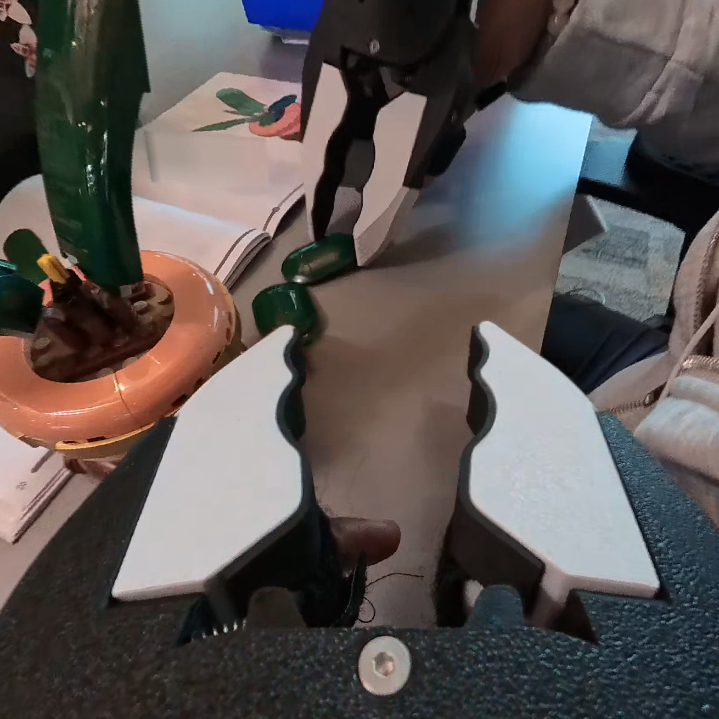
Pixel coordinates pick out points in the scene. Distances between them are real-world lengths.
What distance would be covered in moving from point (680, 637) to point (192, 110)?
46.1 cm

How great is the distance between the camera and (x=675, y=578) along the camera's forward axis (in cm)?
5.9

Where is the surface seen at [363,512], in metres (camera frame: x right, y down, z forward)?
(0.002, 0.063, 0.182)

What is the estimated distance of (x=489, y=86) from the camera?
0.840 feet

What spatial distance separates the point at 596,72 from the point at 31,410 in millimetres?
327

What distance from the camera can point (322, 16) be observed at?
9.04 inches

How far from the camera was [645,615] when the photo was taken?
5.5cm

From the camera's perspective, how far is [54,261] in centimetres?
13.3

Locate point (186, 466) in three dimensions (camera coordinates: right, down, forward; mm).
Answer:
(-31, 19, 82)

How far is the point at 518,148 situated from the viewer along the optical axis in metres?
0.32

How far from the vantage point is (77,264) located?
0.433 ft

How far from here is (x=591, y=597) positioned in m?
0.06

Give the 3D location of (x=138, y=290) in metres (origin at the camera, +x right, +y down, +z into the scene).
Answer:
(-0.079, -0.025, 0.165)

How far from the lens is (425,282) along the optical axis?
0.25 meters
